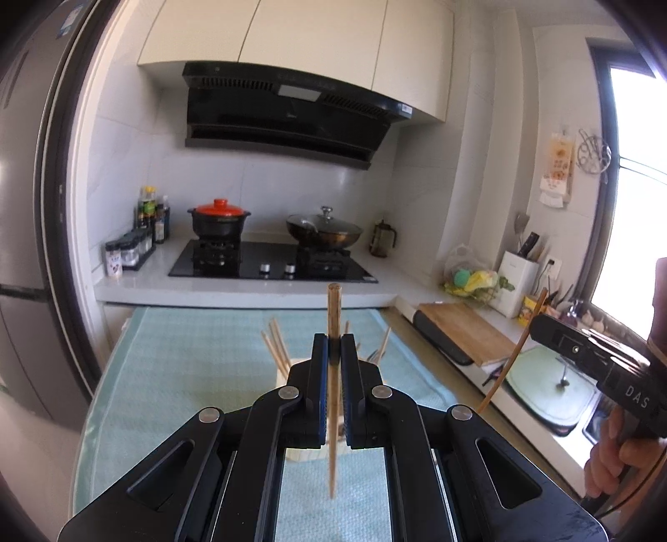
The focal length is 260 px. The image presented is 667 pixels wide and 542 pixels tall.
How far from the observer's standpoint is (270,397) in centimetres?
7.7

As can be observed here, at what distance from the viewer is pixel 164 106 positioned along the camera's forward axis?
2.669 ft

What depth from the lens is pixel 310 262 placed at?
3.257 ft

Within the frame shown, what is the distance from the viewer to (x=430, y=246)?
1.053 m

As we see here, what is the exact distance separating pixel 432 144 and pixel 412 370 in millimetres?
971

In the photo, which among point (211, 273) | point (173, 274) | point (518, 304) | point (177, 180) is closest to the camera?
point (173, 274)

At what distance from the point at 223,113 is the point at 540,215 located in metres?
1.392

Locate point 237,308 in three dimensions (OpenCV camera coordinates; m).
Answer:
(-0.275, 0.096, 0.718)

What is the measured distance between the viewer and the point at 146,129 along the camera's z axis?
0.754m

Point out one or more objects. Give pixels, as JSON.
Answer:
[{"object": "wooden chopstick", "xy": [332, 388]}, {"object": "holder", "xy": [292, 452]}]

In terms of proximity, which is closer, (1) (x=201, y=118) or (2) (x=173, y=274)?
(2) (x=173, y=274)

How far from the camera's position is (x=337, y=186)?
1.270 meters

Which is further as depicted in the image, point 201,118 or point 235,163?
point 235,163

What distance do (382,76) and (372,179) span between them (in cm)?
60.7

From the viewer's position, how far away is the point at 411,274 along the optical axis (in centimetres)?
115.5

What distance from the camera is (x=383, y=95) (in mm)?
800

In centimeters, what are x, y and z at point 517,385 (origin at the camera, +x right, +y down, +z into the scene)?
(43.9, 25.7, 44.7)

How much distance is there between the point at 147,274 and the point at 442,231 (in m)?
1.110
